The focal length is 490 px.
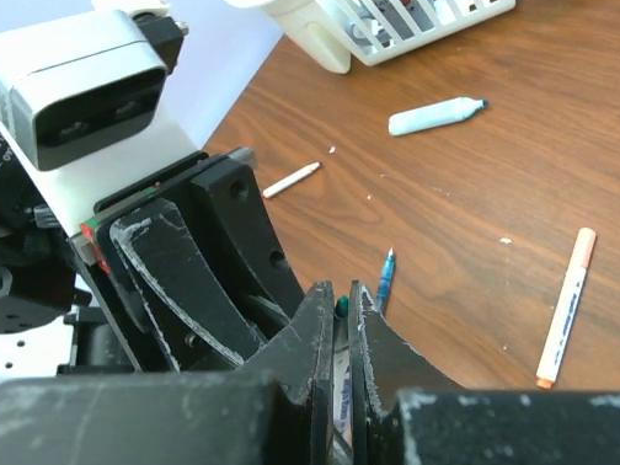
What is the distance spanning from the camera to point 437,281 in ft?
1.36

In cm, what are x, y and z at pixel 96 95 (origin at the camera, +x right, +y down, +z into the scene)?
(-5.8, -3.7, 13.6)

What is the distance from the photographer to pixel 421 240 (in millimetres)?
439

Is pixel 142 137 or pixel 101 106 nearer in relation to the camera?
pixel 101 106

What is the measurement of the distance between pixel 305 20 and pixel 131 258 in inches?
15.37

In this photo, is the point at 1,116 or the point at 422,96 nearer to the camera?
the point at 1,116

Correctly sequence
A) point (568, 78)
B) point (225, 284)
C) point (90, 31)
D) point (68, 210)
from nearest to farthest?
point (90, 31), point (68, 210), point (225, 284), point (568, 78)

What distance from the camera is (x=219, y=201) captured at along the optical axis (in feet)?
0.58

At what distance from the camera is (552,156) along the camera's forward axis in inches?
15.40

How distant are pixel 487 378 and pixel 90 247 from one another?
0.998 ft

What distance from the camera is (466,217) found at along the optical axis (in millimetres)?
419

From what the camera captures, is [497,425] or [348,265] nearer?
[497,425]

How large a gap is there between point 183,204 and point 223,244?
0.02 metres

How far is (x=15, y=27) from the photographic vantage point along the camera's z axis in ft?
1.81

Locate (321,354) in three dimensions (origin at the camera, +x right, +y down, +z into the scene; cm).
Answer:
(0.2, 2.3, 9.0)

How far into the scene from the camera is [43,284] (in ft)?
0.88

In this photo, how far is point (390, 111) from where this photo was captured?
0.52 meters

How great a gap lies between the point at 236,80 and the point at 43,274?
1.655ft

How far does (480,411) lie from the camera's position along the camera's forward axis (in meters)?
0.03

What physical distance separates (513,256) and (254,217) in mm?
271

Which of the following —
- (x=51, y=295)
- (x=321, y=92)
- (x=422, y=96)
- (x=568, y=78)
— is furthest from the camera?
(x=321, y=92)

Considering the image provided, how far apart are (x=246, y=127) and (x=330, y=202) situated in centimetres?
20.7

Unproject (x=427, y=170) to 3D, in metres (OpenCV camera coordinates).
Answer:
(0.114, -0.060, 0.462)
